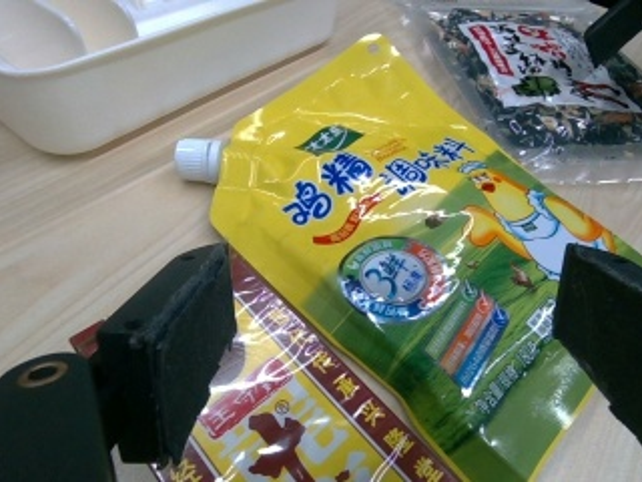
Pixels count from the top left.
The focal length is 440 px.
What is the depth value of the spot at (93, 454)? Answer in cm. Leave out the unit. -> 4.7
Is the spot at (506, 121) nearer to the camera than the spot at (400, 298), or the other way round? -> spot at (400, 298)
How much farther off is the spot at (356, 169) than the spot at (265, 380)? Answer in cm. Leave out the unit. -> 7.1
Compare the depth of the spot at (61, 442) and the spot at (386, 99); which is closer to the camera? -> spot at (61, 442)
